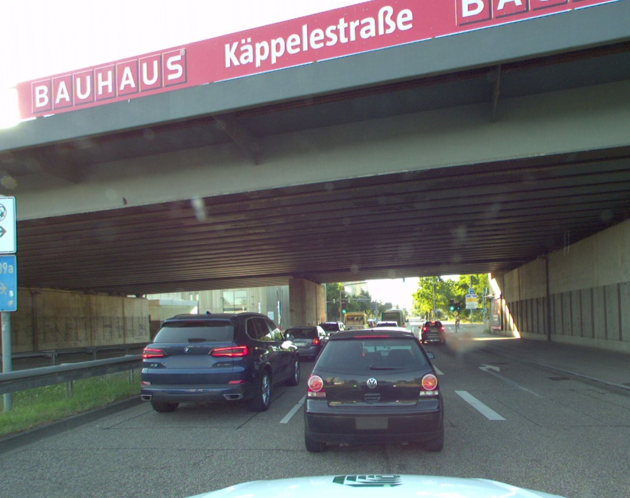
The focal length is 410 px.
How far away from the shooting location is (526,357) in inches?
535

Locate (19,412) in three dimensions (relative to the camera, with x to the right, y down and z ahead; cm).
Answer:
(-456, 255, 665)

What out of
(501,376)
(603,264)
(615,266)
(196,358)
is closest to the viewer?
(196,358)

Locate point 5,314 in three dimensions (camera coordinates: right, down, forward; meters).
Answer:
(-20.79, 4.63, 30.26)

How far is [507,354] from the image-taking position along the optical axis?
15431 millimetres

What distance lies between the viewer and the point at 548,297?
20.0m

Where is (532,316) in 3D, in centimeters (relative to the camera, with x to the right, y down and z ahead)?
(1282, 384, 2267)

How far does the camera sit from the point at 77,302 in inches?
1434

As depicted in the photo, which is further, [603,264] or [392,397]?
[603,264]

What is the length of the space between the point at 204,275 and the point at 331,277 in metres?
9.86

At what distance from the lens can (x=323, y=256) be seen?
893 inches

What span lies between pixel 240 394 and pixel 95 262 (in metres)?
19.2

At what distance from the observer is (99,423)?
21.6 feet

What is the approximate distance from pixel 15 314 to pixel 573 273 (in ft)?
115

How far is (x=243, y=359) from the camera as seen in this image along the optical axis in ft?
21.4

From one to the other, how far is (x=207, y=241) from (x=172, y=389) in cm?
1202

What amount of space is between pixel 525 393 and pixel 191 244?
14721 mm

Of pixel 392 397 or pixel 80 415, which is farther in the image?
pixel 80 415

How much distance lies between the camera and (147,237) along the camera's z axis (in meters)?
16.9

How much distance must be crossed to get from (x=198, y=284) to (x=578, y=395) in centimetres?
3335

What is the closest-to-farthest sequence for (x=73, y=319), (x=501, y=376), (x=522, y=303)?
(x=501, y=376), (x=522, y=303), (x=73, y=319)

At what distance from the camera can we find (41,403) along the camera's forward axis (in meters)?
7.77
